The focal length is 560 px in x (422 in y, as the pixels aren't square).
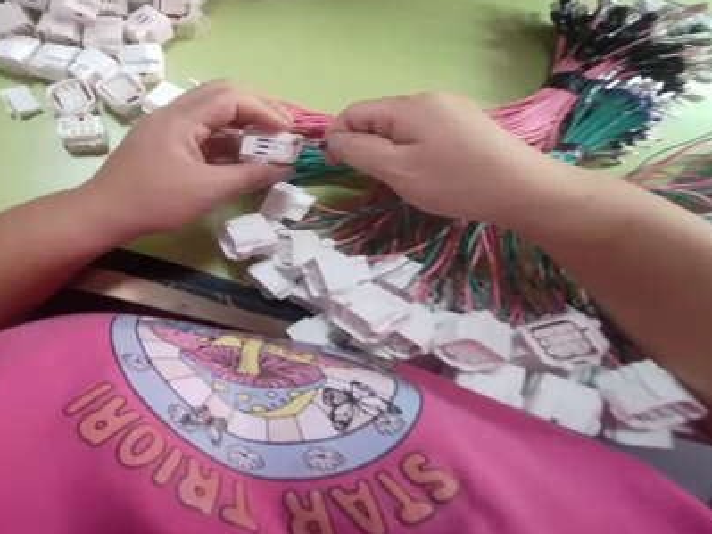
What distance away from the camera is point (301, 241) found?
0.307 meters

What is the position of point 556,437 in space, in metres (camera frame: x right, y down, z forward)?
(0.075, 0.089, 0.273)

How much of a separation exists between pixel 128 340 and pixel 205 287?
4.81 inches

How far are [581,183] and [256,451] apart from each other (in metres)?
0.195

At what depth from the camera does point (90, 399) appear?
190 millimetres

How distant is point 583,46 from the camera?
0.403m

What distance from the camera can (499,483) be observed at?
0.231m

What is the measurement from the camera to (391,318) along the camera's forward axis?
11.05 inches

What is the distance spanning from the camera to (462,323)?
29.1cm

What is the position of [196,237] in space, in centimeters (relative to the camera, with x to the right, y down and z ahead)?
(-9.8, -2.3, 33.9)

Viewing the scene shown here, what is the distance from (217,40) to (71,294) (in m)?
0.257

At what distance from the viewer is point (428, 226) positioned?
36.4 centimetres

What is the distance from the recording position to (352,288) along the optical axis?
28.8 centimetres

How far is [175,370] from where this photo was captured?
0.220 meters

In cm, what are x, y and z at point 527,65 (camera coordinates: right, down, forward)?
(12.0, -19.4, 43.5)
